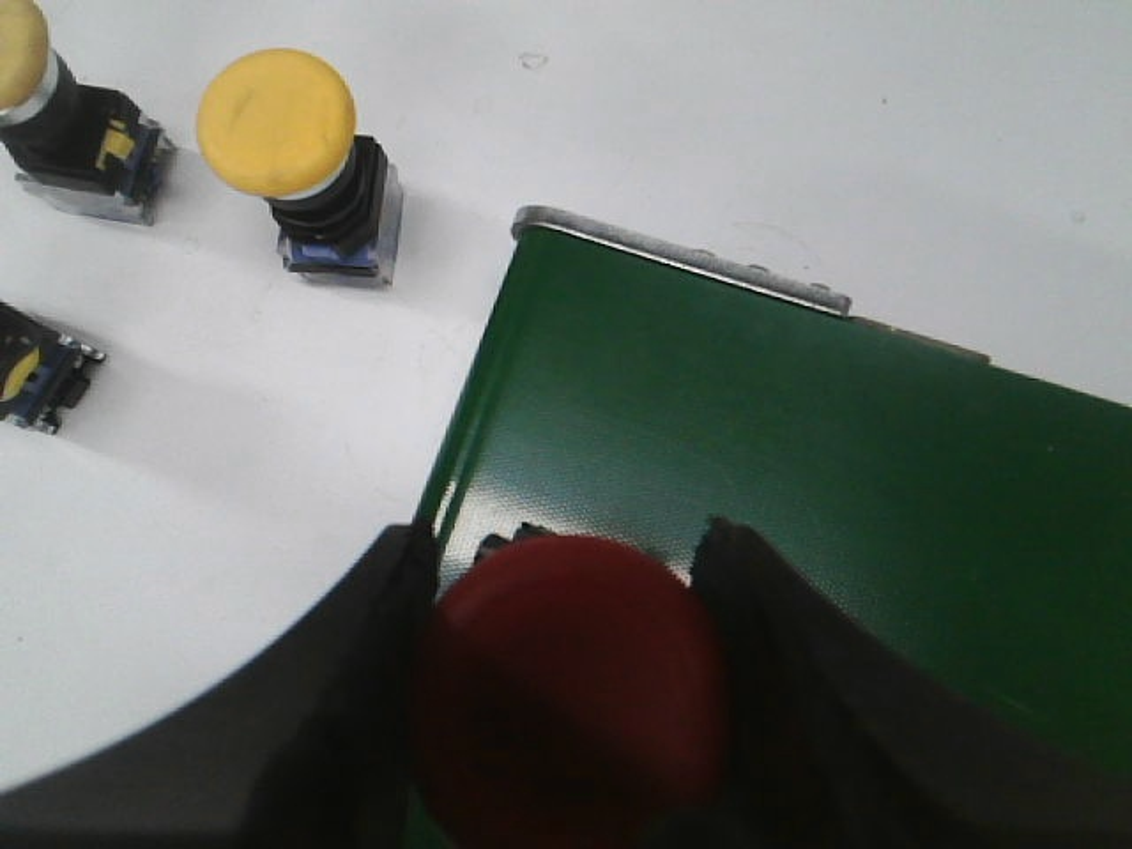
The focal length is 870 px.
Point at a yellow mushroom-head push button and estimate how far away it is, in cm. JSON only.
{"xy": [276, 119], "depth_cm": 20.7}
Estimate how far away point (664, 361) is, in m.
0.196
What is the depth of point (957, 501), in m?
0.187
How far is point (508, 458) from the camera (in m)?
0.192
